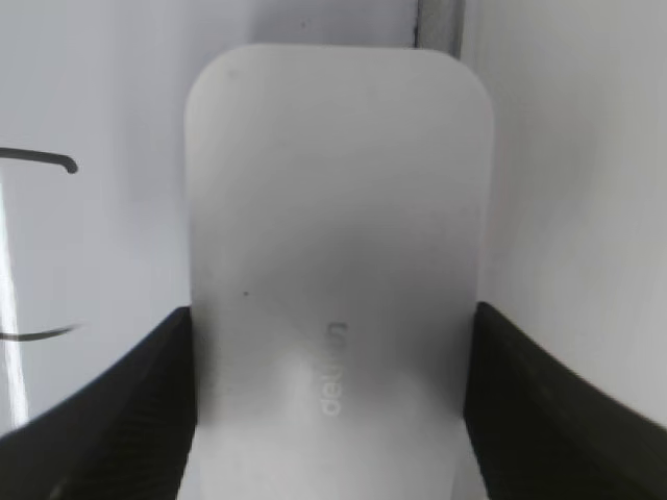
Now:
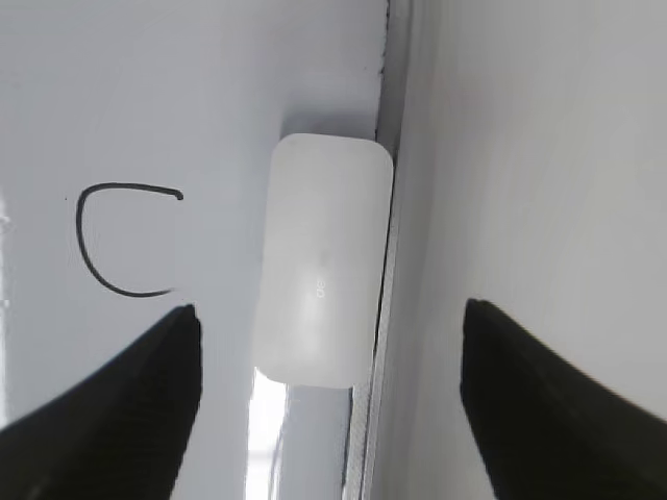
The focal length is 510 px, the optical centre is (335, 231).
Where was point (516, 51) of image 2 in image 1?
out of view
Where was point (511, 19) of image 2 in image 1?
out of view
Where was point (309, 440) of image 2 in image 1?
out of view
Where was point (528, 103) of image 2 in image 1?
out of view
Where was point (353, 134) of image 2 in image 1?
[370, 44]
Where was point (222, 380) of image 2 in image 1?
hidden
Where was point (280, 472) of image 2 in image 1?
out of view
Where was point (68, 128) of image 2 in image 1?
out of view
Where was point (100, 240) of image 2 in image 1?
out of view
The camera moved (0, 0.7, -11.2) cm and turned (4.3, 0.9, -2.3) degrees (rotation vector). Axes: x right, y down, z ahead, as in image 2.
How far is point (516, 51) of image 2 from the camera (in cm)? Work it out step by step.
In image 1: out of view, so can't triangulate
Estimated depth ≈ 27.1 cm
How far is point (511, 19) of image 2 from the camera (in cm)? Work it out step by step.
In image 1: out of view, so can't triangulate
Estimated depth ≈ 26.8 cm
